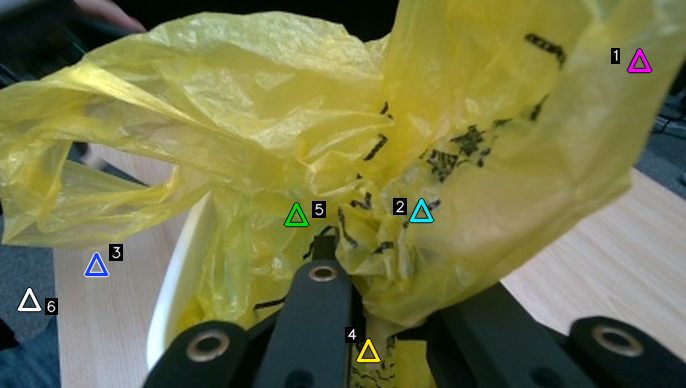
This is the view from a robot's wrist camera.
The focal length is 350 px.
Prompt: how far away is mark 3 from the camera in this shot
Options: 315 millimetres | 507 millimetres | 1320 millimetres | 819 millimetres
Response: 315 millimetres

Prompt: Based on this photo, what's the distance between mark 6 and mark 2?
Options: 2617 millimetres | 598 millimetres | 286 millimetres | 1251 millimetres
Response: 1251 millimetres

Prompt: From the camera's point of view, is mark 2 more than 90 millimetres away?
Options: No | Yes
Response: No

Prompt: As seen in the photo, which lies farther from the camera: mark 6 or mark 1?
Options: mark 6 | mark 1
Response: mark 6

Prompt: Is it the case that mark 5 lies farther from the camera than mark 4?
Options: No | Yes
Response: Yes

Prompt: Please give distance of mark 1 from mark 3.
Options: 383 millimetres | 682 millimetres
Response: 383 millimetres

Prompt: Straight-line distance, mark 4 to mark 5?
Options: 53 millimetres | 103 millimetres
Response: 53 millimetres

